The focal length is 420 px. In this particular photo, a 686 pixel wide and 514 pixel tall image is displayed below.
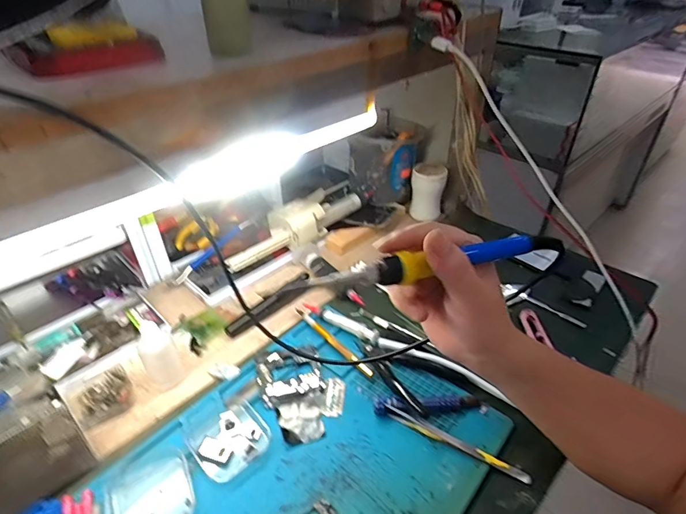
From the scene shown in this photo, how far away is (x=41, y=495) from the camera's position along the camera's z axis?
34.5cm

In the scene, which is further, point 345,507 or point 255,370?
point 255,370

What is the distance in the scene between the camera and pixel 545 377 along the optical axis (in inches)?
12.56

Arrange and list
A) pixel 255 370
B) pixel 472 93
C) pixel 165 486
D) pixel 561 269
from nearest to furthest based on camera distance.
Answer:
pixel 165 486 → pixel 255 370 → pixel 472 93 → pixel 561 269

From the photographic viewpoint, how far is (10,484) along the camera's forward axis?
12.81 inches

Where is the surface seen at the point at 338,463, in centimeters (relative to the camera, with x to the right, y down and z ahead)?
(-0.4, 18.3, 37.6)

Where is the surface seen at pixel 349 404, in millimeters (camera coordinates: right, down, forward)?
(7, 148, 425)

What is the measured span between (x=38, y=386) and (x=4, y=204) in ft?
0.952

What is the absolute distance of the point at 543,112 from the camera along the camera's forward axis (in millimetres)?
1325

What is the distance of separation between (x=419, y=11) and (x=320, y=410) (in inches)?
16.79

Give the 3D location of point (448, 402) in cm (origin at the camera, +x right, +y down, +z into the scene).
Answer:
(10.3, 14.3, 41.5)

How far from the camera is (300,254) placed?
60.6 centimetres

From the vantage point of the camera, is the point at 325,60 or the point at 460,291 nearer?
the point at 460,291

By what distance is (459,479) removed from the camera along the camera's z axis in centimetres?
36.0

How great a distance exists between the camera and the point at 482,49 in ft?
1.747

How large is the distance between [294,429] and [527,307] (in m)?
0.311

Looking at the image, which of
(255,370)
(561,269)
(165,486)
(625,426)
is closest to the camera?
(625,426)

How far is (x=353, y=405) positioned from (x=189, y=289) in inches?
10.98

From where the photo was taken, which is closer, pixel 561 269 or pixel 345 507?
pixel 345 507

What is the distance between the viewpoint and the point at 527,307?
0.517 m

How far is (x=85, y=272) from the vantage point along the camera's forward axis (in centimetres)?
59.1

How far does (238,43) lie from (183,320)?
13.01 inches

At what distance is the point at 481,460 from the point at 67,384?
1.373ft
